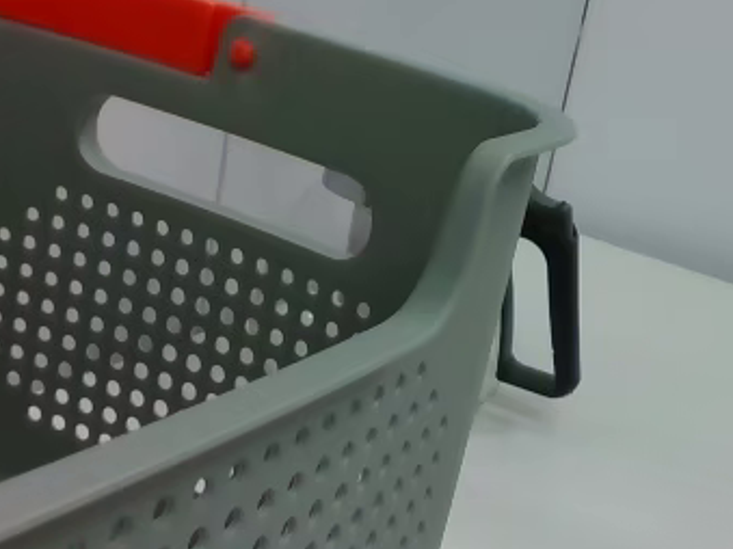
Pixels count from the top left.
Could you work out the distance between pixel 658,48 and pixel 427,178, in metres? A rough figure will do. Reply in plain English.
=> In the real scene, pixel 658,48 and pixel 427,178 are separated by 0.61 metres, point to point.
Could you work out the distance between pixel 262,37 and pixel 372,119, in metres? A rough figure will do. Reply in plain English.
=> In the real scene, pixel 262,37 and pixel 372,119 are separated by 0.05 metres, point to point.
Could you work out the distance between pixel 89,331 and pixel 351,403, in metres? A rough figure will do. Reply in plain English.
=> In the real scene, pixel 89,331 and pixel 351,403 are separated by 0.20 metres, point to point.
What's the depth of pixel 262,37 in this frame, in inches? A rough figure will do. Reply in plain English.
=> In camera coordinates, pixel 262,37 has a depth of 16 inches.
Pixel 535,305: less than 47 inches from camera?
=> yes
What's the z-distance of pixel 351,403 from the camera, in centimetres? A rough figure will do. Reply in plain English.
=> Measured from the camera, pixel 351,403 is 27 centimetres away.
